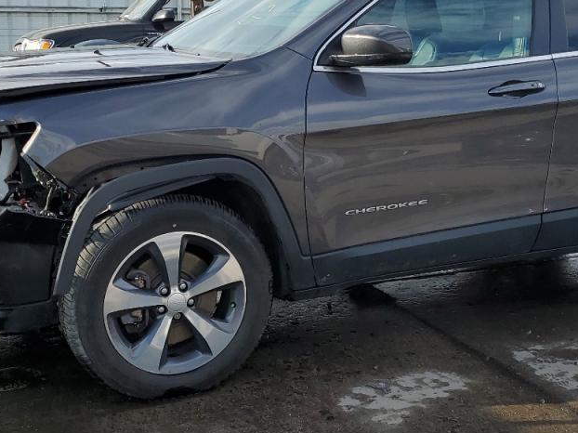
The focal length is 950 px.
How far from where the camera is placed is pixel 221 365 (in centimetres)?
383

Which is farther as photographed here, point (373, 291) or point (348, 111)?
point (373, 291)

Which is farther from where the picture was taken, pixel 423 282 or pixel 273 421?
pixel 423 282

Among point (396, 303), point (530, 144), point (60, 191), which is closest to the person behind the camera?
point (60, 191)

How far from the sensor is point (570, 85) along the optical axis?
4.30m

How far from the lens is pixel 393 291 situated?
5.36m

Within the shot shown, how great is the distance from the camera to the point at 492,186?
4.20m

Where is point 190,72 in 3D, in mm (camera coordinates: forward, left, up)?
(3689, 384, 562)

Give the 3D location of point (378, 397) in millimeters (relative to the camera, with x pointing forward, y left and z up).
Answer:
(3866, -362, -728)

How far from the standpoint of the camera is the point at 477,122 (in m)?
4.10

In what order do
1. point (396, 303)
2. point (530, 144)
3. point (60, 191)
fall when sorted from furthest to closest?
1. point (396, 303)
2. point (530, 144)
3. point (60, 191)

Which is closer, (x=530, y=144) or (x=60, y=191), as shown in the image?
(x=60, y=191)

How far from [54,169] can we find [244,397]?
1.20 meters

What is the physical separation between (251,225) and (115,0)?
49.7 feet

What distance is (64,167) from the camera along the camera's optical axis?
11.2ft

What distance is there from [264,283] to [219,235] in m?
0.29

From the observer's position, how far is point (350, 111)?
386 centimetres

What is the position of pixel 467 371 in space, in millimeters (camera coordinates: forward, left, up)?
(4134, -774, -667)

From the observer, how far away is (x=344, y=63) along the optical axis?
3.83m

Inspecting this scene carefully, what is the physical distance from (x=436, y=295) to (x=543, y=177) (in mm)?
1170

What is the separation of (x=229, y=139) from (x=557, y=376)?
1730mm

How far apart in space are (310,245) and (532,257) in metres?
1.21

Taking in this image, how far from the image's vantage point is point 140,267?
145 inches
